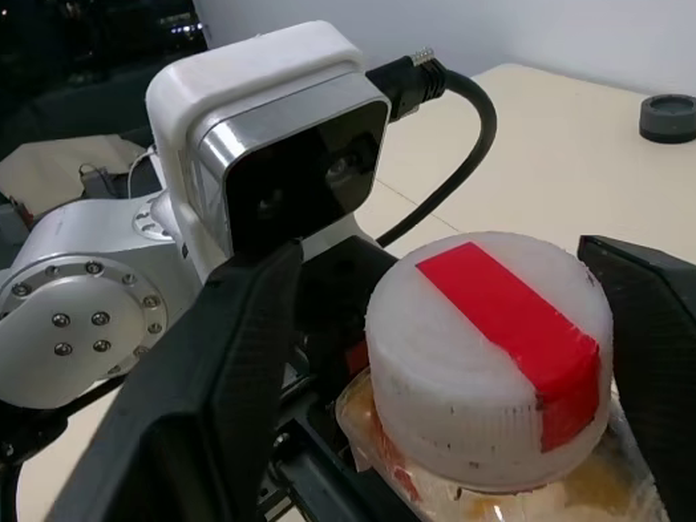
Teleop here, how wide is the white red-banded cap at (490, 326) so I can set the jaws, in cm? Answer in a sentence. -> Measured across, the white red-banded cap at (490, 326) comes to 3.8 centimeters.
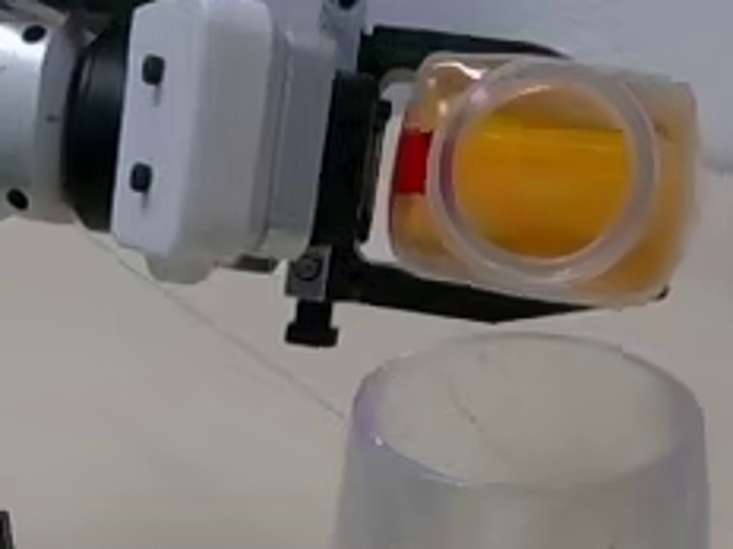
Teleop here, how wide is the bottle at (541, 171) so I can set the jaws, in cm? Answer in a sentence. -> Measured across, the bottle at (541, 171) comes to 5.8 centimeters.
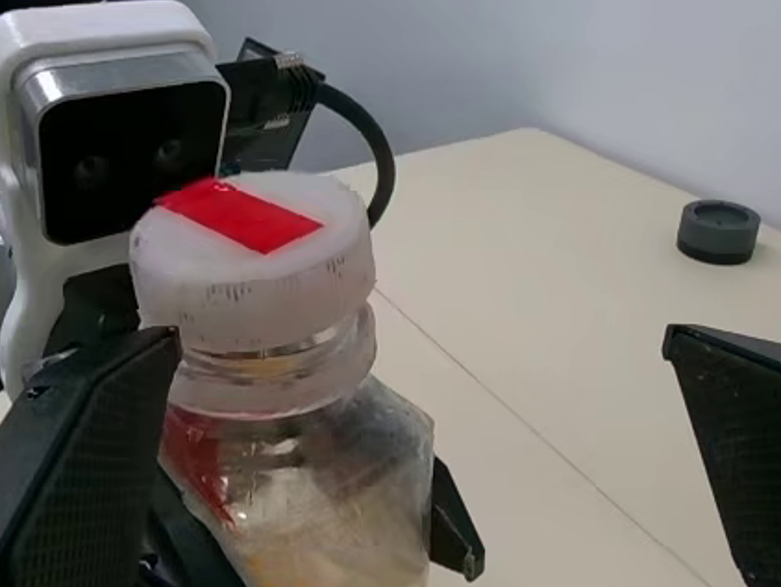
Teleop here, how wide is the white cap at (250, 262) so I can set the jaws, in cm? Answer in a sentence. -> Measured across, the white cap at (250, 262) comes to 4.1 centimeters.
